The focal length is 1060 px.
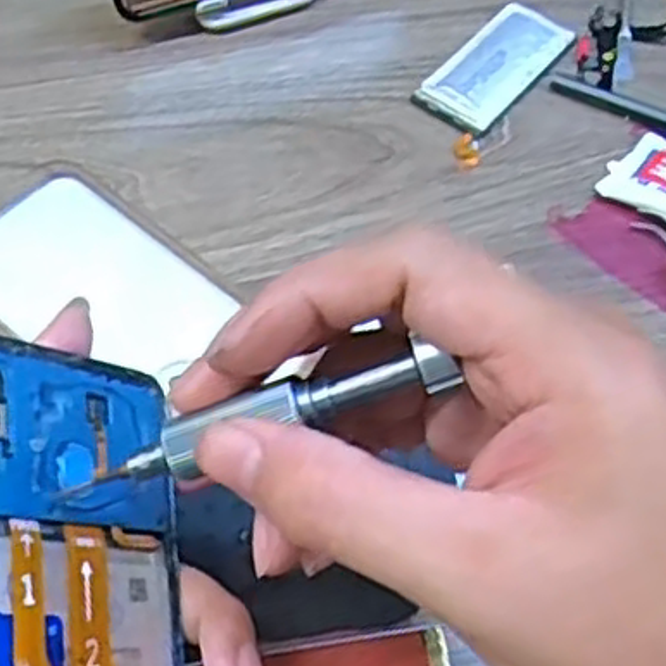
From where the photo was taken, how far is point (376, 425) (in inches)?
10.23

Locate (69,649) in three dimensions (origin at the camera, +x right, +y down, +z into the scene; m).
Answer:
(-0.063, 0.076, 0.258)

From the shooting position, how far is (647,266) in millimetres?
463

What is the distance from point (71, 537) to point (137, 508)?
0.93 inches

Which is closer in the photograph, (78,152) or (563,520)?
(563,520)

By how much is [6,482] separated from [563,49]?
38.4 cm

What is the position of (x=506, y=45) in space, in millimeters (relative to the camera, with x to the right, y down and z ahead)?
(87, -145, 532)

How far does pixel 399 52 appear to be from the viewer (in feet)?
1.777

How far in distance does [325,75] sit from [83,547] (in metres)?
0.323

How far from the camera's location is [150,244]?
1.509ft

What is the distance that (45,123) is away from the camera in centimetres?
50.8

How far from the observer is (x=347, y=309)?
0.747ft

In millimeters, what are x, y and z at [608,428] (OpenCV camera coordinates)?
(55, 19, 209)

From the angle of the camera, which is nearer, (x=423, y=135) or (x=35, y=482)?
(x=35, y=482)

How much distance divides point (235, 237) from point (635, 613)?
300 millimetres

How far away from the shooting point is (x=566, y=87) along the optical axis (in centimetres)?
52.4

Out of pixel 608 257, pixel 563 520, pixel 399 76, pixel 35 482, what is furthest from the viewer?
pixel 399 76

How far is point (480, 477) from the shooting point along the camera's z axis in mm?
224

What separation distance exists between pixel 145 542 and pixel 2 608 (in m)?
0.049

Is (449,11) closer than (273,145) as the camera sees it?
No

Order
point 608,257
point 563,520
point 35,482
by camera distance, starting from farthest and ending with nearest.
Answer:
point 608,257, point 35,482, point 563,520

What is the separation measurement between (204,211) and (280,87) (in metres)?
0.086

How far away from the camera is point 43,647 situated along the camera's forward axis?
0.826 ft
